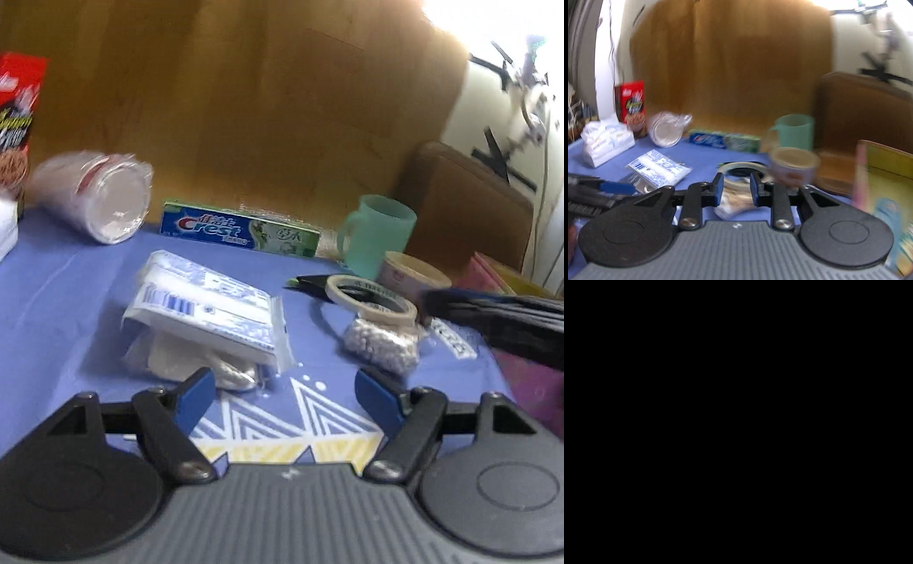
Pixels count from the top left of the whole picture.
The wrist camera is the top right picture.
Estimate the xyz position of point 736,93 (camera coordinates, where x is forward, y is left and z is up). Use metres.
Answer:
(0.439, 0.001, 0.124)

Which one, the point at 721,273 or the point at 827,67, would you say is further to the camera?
the point at 827,67

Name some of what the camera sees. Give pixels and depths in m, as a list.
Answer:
- small round paper tub (794, 168): 0.226 m

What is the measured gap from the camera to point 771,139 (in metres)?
0.364

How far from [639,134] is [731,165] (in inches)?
13.57

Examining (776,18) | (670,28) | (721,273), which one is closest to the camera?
(721,273)

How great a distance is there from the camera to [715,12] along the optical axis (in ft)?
1.185

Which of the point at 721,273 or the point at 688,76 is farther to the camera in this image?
the point at 688,76

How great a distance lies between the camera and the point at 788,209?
0.067 m

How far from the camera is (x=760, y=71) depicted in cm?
39.2

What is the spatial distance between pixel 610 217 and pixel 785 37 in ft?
1.447

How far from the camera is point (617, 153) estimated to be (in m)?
0.326

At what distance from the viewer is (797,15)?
29.3 centimetres

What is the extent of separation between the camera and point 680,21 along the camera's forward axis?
40.2 cm

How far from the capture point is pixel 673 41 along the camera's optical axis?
1.440ft

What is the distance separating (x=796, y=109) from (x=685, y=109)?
0.356 m

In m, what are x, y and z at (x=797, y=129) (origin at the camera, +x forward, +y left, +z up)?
(0.302, -0.120, 0.017)

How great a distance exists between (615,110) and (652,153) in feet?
0.934
